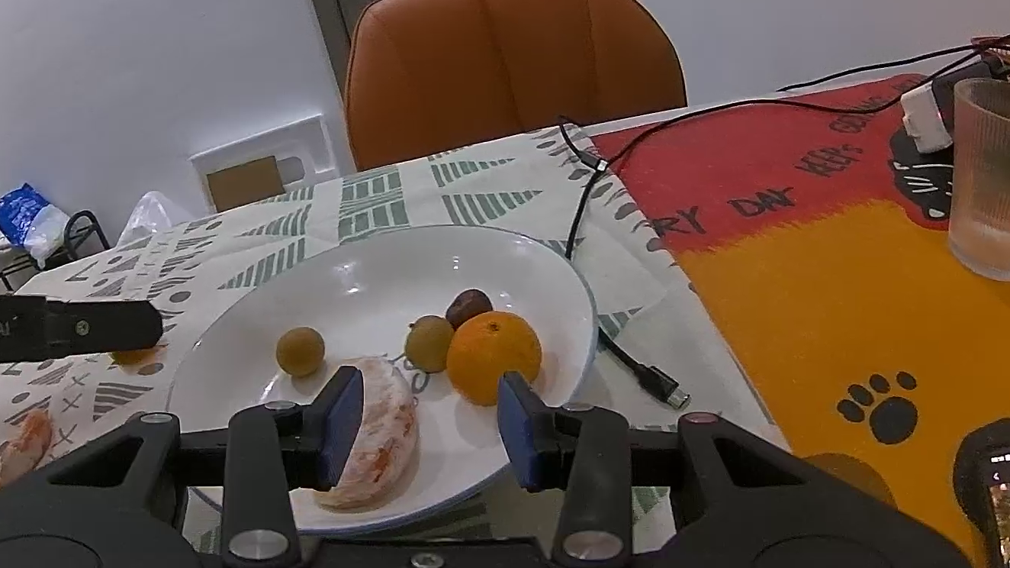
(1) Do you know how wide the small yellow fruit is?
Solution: 2.7 centimeters.
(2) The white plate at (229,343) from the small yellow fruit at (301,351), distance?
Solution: 4.4 centimeters.
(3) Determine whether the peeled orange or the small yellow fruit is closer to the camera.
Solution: The peeled orange.
